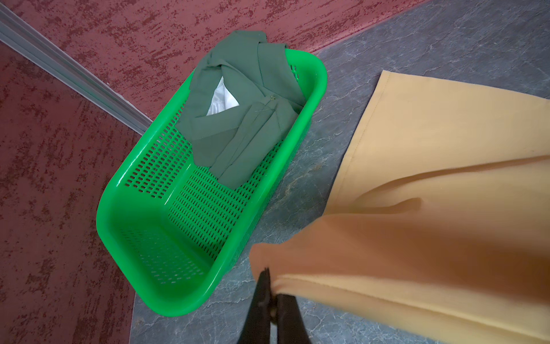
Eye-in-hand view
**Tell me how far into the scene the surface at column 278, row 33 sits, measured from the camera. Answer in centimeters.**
The z-distance from the camera to the surface at column 278, row 33 is 41.0 cm.

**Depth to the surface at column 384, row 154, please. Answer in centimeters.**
Seen from the camera, the surface at column 384, row 154 lies at a depth of 29.5 cm.

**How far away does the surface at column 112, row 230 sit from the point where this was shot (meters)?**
From the viewpoint of this photo, the surface at column 112, row 230 is 0.287 m away.

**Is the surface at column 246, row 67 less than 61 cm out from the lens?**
Yep.

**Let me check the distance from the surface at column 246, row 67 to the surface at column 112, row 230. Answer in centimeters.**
The real-world distance between the surface at column 246, row 67 and the surface at column 112, row 230 is approximately 32.7 cm.

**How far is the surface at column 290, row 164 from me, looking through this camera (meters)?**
The range from the camera to the surface at column 290, row 164 is 0.334 m.

